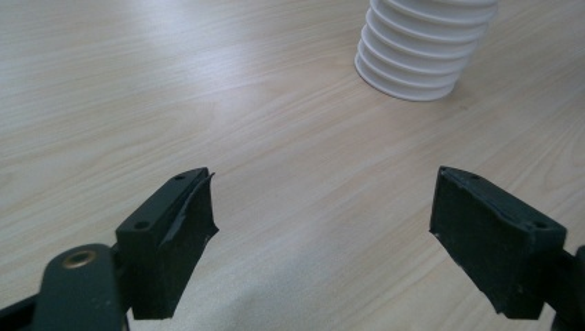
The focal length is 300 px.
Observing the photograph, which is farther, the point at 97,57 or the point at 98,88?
the point at 97,57

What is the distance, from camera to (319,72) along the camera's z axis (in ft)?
0.843

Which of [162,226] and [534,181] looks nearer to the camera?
[162,226]

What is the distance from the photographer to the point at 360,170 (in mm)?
193

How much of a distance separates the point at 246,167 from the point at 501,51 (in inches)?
11.60

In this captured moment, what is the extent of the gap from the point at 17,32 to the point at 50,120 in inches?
5.09

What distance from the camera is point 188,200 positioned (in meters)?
0.079

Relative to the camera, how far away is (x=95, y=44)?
0.257 metres

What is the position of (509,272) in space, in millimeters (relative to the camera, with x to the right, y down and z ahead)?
(49, 24, 67)

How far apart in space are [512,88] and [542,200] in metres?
0.123

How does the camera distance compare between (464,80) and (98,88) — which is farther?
(464,80)

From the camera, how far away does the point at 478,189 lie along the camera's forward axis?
0.080m

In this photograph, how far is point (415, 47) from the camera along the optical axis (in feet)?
0.688

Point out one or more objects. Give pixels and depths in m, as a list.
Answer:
- brass-coloured metal insert [77,259]: 0.062 m

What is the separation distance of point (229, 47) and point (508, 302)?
267mm

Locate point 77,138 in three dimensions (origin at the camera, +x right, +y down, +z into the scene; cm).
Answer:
(-13.8, -1.8, 19.1)

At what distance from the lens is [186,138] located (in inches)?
7.80

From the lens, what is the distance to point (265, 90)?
0.235 metres
